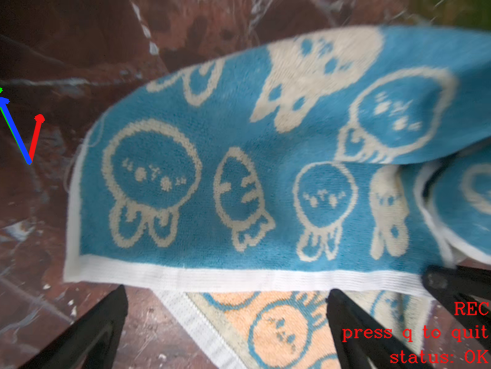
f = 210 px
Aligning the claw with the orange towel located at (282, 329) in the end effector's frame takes 4.1 centimetres right and 6.4 centimetres down.
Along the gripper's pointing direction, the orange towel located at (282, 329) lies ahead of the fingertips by 2.6 centimetres.
